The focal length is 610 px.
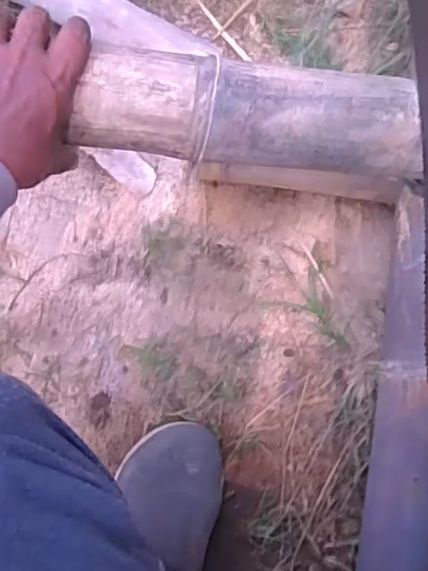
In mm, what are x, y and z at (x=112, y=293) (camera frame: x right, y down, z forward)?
(-115, 10, 681)

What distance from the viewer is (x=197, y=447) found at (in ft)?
2.005

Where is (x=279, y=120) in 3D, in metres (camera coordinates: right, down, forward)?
(0.051, -0.129, 0.496)

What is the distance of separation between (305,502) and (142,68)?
0.460 meters

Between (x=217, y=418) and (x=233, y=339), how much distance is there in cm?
8.8

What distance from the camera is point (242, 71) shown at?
0.493 metres

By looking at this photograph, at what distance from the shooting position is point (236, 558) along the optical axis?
63.0 centimetres

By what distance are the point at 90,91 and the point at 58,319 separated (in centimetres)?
28.7

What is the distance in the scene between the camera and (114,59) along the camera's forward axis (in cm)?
47.0

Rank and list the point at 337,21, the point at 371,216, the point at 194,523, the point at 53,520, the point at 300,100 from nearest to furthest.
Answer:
the point at 53,520 → the point at 300,100 → the point at 194,523 → the point at 371,216 → the point at 337,21

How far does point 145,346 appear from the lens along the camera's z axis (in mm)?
668

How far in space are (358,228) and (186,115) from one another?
0.324 meters

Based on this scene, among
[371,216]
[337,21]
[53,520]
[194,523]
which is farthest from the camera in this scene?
[337,21]

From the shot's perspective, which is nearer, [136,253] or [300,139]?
[300,139]

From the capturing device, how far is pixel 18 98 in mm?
411

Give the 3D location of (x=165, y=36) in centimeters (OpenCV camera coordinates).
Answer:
(-5.8, -28.7, 72.6)

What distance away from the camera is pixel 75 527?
28.5 cm

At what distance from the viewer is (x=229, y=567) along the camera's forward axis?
0.628 metres

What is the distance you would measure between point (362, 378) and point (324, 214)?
0.650ft

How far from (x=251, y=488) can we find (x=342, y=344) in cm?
18.6

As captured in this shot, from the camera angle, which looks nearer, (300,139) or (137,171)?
(300,139)

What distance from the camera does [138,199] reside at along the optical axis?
0.711 m

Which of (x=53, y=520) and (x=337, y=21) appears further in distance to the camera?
(x=337, y=21)
